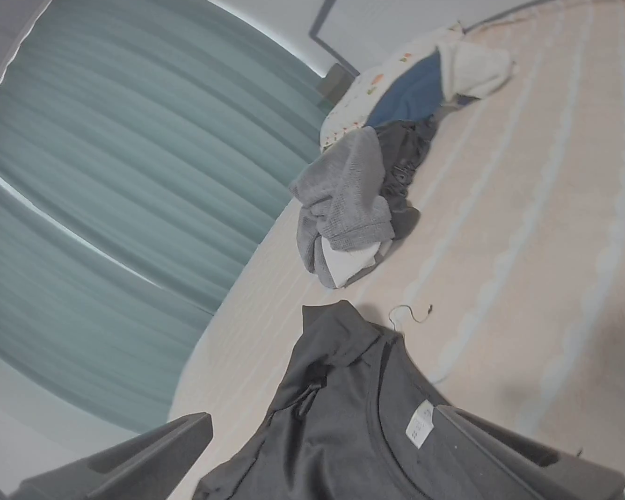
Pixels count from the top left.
Tell me: the spot at pixel <538, 307> or the spot at pixel <360, 110>, which is nearer the camera?
[1] the spot at pixel <538, 307>
[2] the spot at pixel <360, 110>
[1]
How far off is the spot at pixel <303, 370> from the spot at pixel <243, 160>?
[1] 143.1 centimetres
[2] 253.7 centimetres
[3] 449.6 centimetres
[4] 796.9 centimetres
[1]
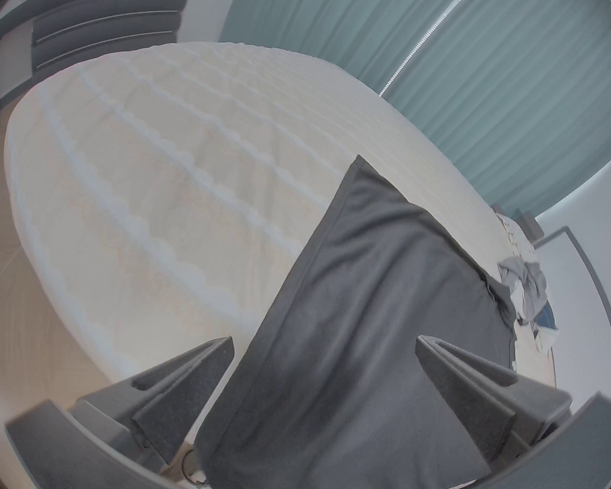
Tell me: the spot at pixel <462, 152> or the spot at pixel <373, 95>, which is nearer the camera?
[1] the spot at pixel <373, 95>
[2] the spot at pixel <462, 152>
[1]
How far off is the spot at pixel <427, 363> from the spot at pixel <243, 344>?
[1] 5.5 centimetres
[2] 11.3 centimetres
[3] 2.7 centimetres
[2]
